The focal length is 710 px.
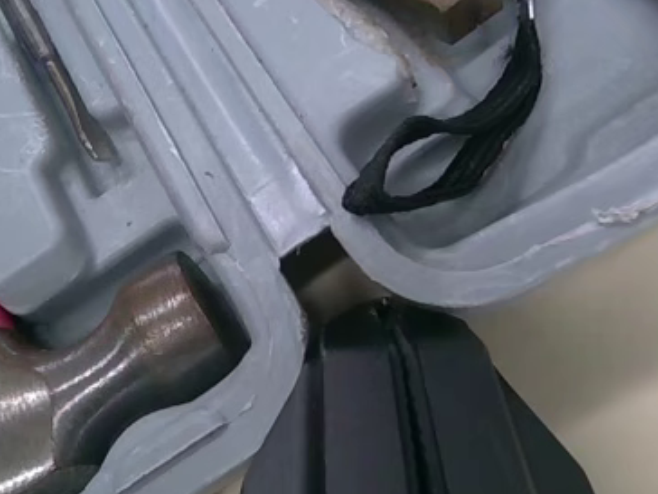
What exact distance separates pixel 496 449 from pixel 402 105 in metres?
0.05

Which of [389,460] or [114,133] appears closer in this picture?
[389,460]

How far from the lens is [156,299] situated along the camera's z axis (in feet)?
0.30

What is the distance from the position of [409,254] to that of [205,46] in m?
0.04

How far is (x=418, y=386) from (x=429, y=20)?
0.166 ft

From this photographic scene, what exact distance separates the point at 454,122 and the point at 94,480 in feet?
0.21

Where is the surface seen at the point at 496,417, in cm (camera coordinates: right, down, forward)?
(1.6, 1.7, 6.9)

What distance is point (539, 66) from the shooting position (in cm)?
9.9

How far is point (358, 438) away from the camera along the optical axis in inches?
2.62

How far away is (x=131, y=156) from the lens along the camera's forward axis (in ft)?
0.34

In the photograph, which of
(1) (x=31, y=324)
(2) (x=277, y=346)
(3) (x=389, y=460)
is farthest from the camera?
(1) (x=31, y=324)

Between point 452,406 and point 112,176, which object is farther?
point 112,176

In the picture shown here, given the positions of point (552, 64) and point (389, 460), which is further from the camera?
point (552, 64)

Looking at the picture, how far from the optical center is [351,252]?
3.47 inches

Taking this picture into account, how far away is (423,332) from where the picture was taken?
8.3cm

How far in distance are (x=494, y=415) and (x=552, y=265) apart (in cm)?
2.1

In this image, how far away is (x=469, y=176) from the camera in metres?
0.09

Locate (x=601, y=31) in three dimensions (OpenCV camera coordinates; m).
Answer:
(0.037, -0.030, 0.099)

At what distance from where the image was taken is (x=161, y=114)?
0.10 meters

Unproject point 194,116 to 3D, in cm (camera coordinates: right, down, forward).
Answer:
(-1.9, -1.8, 9.8)

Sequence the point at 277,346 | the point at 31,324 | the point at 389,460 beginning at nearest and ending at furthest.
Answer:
the point at 389,460
the point at 277,346
the point at 31,324

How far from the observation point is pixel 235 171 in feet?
0.31
